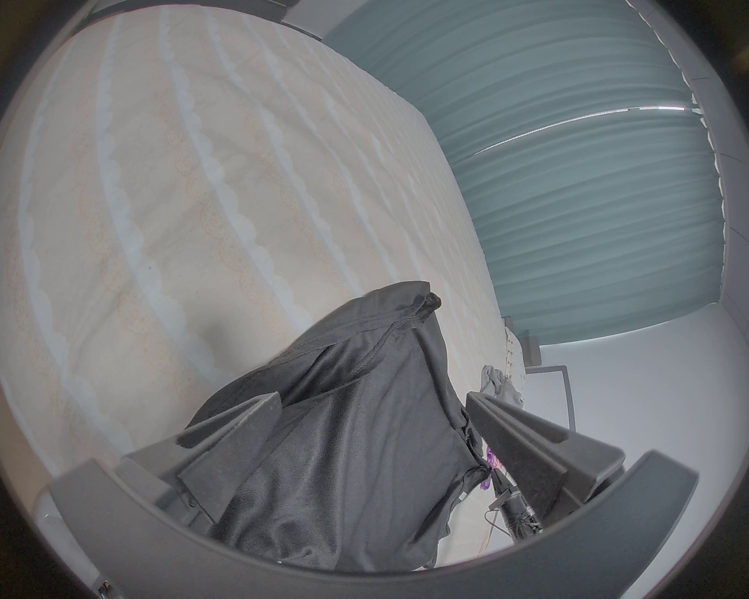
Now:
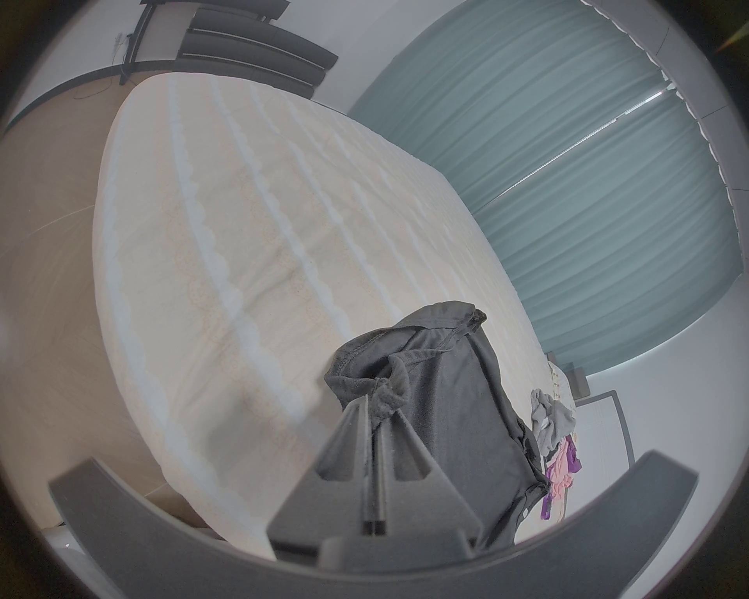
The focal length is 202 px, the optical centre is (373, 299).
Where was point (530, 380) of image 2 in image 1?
[483, 355]
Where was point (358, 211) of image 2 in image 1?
[260, 157]
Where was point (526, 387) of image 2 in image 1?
[477, 364]
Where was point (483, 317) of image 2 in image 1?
[438, 302]
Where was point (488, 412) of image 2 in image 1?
[428, 412]
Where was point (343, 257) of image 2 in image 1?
[210, 244]
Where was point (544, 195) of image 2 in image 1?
[531, 160]
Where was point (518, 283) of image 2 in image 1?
[487, 245]
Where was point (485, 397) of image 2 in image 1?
[425, 397]
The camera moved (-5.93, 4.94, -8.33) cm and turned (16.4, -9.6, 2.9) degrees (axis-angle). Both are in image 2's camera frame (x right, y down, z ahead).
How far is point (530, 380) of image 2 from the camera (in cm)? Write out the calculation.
Match in image 1: (483, 355)
Lens distortion: too large to triangulate
Depth by eye ~ 57.8 cm
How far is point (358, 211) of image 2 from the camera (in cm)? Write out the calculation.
Match in image 1: (260, 157)
Lens distortion: too large to triangulate
Depth by eye ~ 27.8 cm
